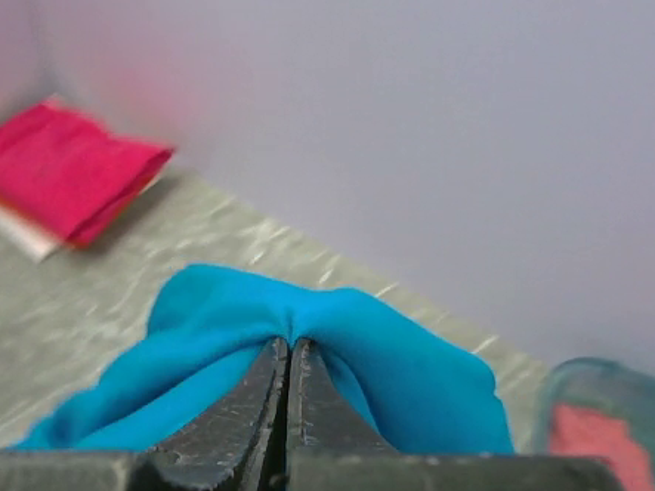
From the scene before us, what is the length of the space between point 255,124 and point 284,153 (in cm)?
5.5

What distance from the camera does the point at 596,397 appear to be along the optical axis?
2.184ft

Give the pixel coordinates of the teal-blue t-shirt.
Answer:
[405, 363]

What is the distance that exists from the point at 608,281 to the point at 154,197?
0.629 metres

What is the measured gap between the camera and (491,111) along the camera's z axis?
1.961 feet

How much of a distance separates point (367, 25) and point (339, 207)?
251 mm

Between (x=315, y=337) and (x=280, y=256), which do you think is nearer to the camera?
(x=315, y=337)

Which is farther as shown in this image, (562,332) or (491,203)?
(562,332)

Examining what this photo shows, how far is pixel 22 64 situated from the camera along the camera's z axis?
93.3cm

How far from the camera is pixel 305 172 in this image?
0.789 meters

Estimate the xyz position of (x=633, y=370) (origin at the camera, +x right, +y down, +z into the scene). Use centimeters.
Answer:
(34.9, 14.3, 66.1)

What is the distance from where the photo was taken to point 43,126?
86.8cm

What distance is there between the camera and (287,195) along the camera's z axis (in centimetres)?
83.6

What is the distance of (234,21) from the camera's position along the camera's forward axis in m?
0.706

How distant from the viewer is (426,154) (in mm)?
670

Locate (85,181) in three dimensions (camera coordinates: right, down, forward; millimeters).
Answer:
(-326, -86, 777)

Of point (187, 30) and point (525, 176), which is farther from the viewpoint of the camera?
point (187, 30)

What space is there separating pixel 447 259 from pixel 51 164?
545 mm
